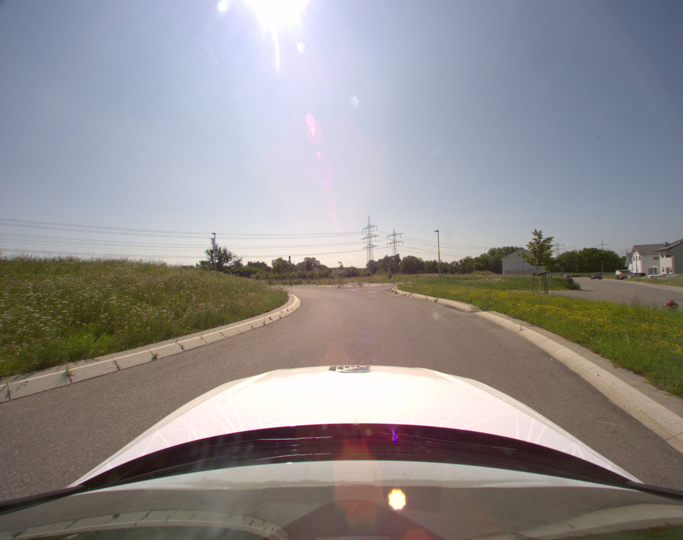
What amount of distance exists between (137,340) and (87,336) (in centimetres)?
96

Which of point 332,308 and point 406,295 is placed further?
point 406,295

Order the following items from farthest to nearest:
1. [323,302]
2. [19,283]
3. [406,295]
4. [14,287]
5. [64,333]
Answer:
[406,295] > [323,302] > [19,283] > [14,287] > [64,333]

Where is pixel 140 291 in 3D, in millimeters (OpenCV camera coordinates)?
(-6181, 693, 7679)

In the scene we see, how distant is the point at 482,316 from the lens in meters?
8.14

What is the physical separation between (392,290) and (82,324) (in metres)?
16.5

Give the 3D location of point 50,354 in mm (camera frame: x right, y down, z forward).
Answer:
(-4381, 1260, 3780)

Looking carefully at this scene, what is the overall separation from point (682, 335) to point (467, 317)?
14.7ft

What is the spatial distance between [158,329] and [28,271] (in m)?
5.34

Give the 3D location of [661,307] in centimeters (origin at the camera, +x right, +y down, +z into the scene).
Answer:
(818, 101, 664)

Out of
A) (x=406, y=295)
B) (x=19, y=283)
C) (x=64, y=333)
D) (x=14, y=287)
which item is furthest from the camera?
(x=406, y=295)

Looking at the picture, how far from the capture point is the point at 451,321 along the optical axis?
752 cm

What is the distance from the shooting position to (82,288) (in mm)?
6775

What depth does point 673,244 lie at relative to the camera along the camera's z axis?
46265mm

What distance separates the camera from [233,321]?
7.31 meters

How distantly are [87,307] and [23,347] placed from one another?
6.42 feet

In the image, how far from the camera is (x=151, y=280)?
889cm

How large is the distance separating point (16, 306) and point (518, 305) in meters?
12.2

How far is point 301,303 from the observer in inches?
473

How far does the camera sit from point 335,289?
22279 mm

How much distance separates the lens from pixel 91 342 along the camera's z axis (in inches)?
172

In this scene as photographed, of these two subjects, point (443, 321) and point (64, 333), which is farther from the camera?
point (443, 321)

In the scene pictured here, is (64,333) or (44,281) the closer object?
(64,333)
